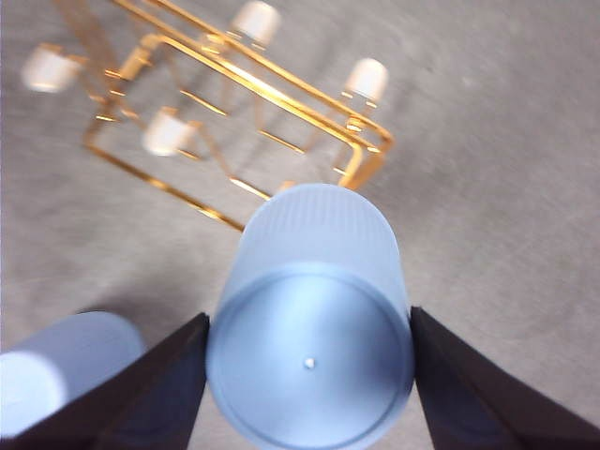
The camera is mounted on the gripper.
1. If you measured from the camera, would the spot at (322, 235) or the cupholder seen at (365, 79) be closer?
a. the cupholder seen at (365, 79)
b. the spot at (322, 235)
b
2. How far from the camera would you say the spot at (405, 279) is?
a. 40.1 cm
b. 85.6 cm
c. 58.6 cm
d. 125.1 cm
a
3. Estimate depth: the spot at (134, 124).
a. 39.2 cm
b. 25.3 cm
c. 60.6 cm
a
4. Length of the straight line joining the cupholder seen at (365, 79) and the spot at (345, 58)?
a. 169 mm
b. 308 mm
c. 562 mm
a
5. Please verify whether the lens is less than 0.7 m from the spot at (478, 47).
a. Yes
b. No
a
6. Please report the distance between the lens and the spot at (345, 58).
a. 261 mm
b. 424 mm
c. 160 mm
b
